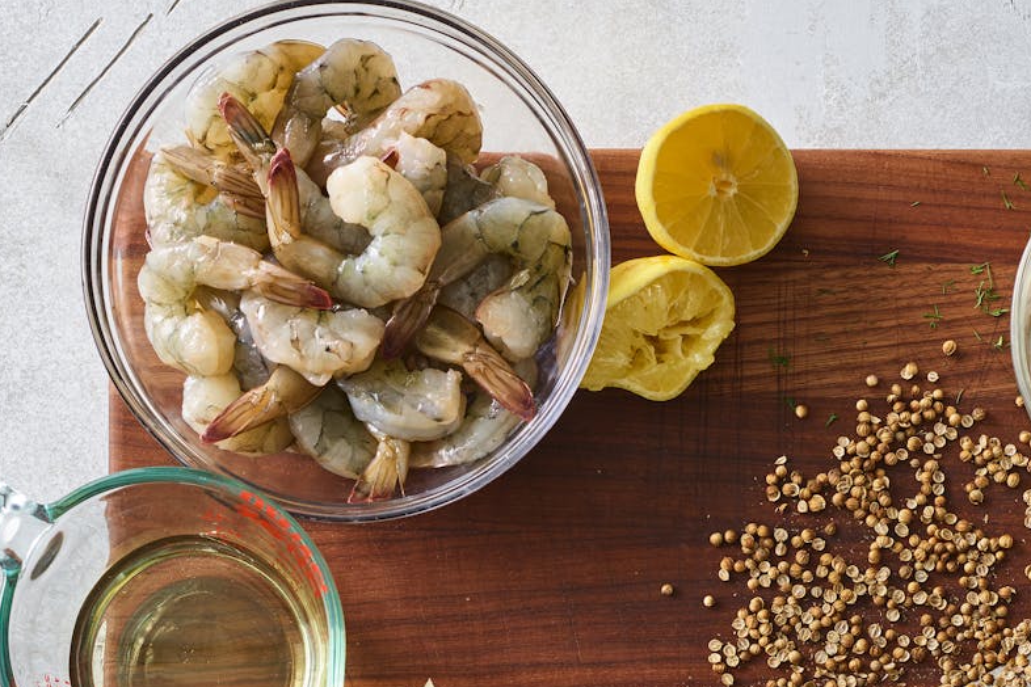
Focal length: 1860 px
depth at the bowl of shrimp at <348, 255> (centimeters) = 59.8
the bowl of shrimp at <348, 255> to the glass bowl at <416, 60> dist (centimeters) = 9.1
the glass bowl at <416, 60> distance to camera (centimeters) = 64.6
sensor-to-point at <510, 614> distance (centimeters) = 67.2
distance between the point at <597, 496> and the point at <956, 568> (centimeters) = 13.3
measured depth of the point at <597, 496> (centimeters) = 67.2
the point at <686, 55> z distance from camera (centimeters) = 71.4
